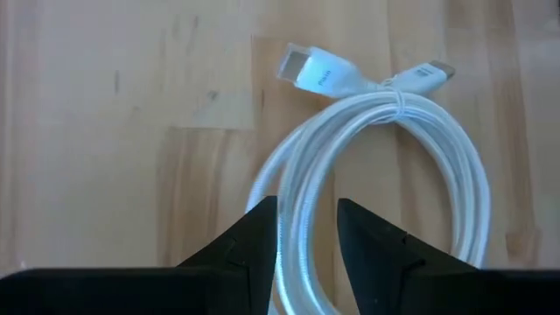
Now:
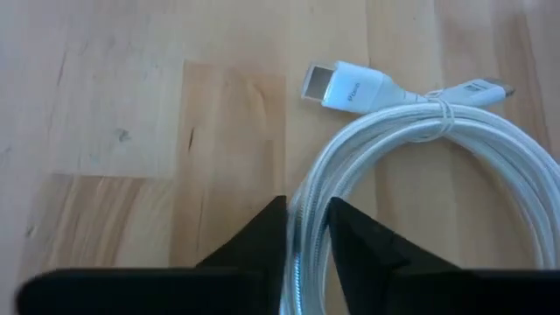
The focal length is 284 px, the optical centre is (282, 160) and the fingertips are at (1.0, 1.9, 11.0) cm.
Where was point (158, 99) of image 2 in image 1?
[236, 67]
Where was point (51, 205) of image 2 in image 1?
[170, 153]
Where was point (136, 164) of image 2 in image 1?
[226, 118]
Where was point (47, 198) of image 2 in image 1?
[167, 147]
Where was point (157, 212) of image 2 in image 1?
[244, 155]
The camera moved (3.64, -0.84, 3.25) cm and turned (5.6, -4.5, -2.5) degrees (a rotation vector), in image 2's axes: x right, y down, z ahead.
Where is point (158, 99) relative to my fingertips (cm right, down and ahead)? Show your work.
Match in image 1: (236, 67)
Lens distortion: small
With the camera's turn undone = (236, 67) rotated by (-5.6, 4.5, 2.5) degrees = (263, 96)
Shift in x = 263 - 158 = 105 px
Pixels from centre = 263 - 282 = -19 px
Depth = (focal length · move right - pixels from centre · move ahead) / shift = (284 · 3.64 - (-19) · 3.25) / 105 = (1033.76 - (-61.75)) / 105 = 1095.51 / 105 = 10.4 cm
Right of the camera = (x - centre x) · depth / focal length = (158 - 282) · 10.4 / 284 = -4.5 cm
Down from the camera = (y - centre y) · depth / focal length = (99 - 160) · 10.4 / 284 = -2.2 cm
Offset = (right, down, depth) - fingertips = (-4.5, -2.2, 10.4) - (1.0, 1.9, 11.0) = (-5.5, -4.1, -0.6) cm
Between the fingers? no
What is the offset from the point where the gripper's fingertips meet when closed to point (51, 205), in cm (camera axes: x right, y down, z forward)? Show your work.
Match in image 1: (170, 153)
Lens distortion: small
With the camera's turn undone = (170, 153) rotated by (-5.6, 4.5, 2.5) degrees = (195, 176)
Shift in x = 195 - 51 = 144 px
Pixels from centre = 195 - 282 = -87 px
Depth = (focal length · move right - pixels from centre · move ahead) / shift = (284 · 3.64 - (-87) · 3.25) / 144 = (1033.76 - (-282.75)) / 144 = 1316.51 / 144 = 9.1 cm
Right of the camera = (x - centre x) · depth / focal length = (51 - 282) · 9.1 / 284 = -7.4 cm
Down from the camera = (y - centre y) · depth / focal length = (205 - 160) · 9.1 / 284 = 1.4 cm
Offset = (right, down, depth) - fingertips = (-7.4, 1.4, 9.1) - (1.0, 1.9, 11.0) = (-8.4, -0.5, -1.9) cm
Between the fingers? no
